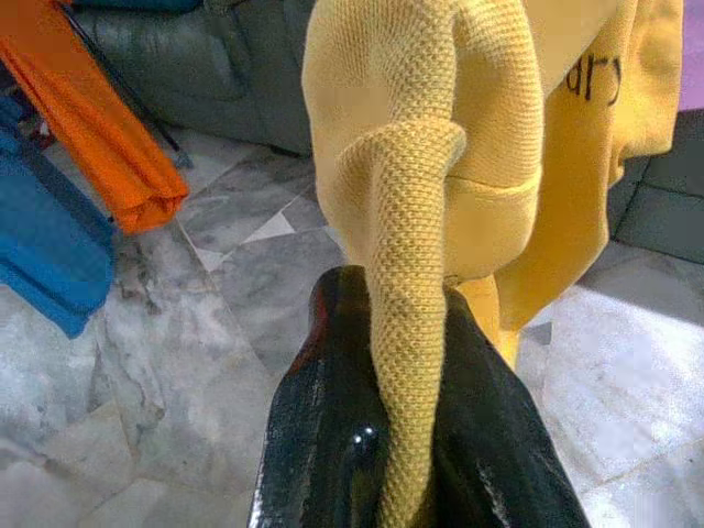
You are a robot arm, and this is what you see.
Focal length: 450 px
(1) What's the depth of point column 359, row 144 in this frame?
Solution: 65 mm
(2) Range to point column 658, row 328?
Solution: 805 mm
(3) Range to point column 442, row 266?
Solution: 60 mm
(4) What's the z-distance of point column 218, row 399 from the camera?
Solution: 854 mm
(5) Give an estimate of the distance between point column 218, row 399 and point column 442, row 266.
Solution: 880 mm
(6) Could you estimate how far point column 666, row 326 is from the camera?
Solution: 804 mm
